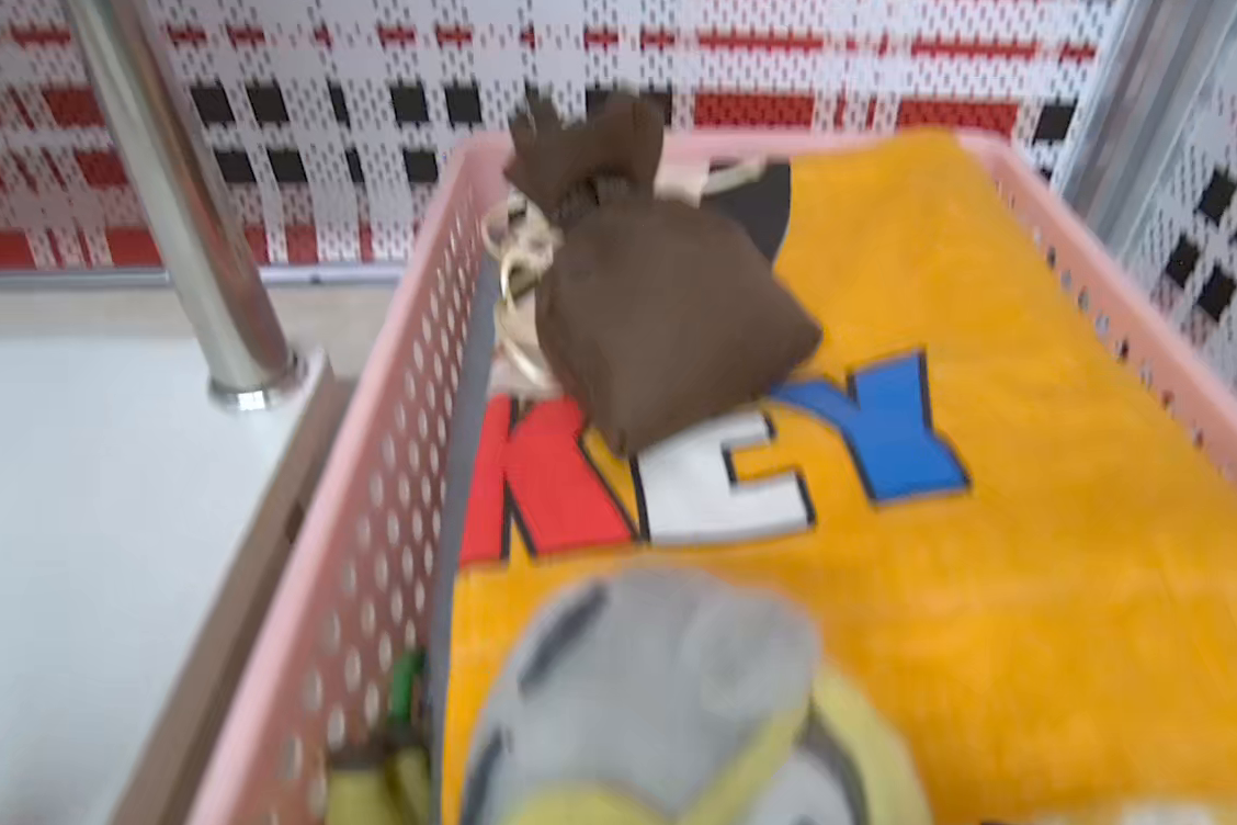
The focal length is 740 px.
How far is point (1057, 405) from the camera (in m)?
0.22
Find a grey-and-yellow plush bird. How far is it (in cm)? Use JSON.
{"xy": [718, 813], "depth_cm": 10.1}
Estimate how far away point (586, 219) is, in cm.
22.4
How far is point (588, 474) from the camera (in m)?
0.20
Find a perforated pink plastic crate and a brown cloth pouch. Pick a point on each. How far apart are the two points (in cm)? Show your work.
Perforated pink plastic crate: pixel (374, 468), depth ≈ 20.7 cm
Brown cloth pouch: pixel (661, 308), depth ≈ 21.1 cm
Offset across the image ≈ 9.2 cm
Depth offset = 21.1 − 20.7 = 0.4 cm
Distance = √(offset across the image² + depth offset²) = √(9.2² + 0.4²) = 9.2 cm
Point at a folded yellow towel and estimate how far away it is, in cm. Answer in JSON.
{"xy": [1001, 538], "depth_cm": 18.3}
